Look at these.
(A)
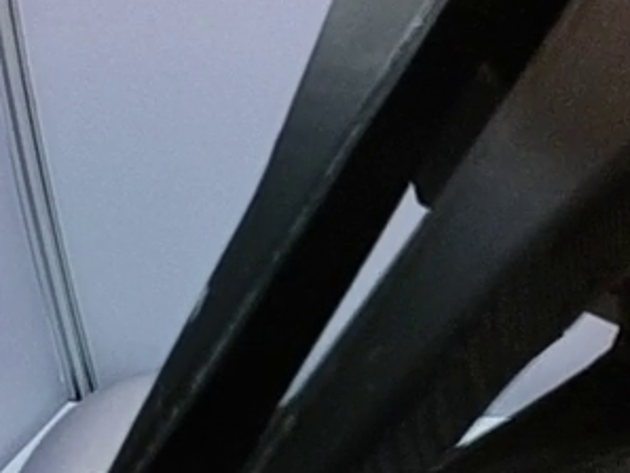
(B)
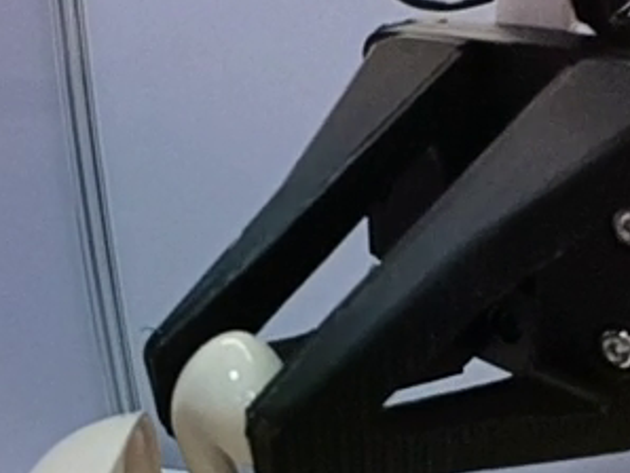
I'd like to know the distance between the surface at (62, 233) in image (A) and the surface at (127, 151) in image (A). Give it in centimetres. About 14.7 cm
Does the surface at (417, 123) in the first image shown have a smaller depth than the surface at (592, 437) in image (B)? Yes
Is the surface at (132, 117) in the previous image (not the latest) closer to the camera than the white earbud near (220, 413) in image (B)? No
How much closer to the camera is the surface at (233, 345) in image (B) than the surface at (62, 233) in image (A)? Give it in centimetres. 77.4 cm
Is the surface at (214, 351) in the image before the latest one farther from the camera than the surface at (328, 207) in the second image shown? No
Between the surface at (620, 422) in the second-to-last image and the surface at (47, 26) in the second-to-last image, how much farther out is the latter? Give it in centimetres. About 71.0 cm
